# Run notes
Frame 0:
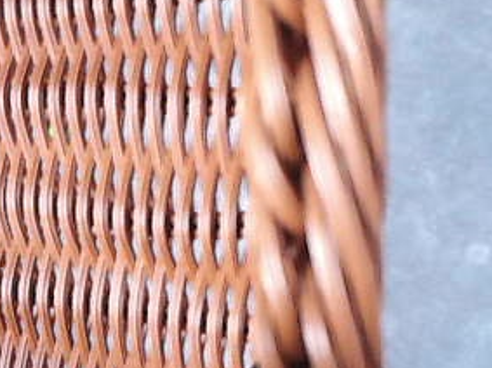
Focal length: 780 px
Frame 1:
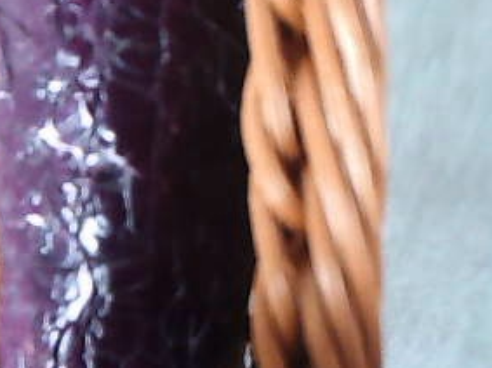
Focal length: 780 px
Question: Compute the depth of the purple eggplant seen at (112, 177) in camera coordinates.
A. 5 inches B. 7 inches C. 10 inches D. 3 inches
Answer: A

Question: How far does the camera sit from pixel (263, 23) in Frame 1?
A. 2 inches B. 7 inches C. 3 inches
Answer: C

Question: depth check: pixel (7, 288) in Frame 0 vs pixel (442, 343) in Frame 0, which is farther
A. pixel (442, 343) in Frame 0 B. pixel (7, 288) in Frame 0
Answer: A

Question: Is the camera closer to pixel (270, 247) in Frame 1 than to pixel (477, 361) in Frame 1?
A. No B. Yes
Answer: B

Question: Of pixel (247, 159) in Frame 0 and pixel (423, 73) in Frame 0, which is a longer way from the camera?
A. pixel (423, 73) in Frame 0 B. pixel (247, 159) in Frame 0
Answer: A

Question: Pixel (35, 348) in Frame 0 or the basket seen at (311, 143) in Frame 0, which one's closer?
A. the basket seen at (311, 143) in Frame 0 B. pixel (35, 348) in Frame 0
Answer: A

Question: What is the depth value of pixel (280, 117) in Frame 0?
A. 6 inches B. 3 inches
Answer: B

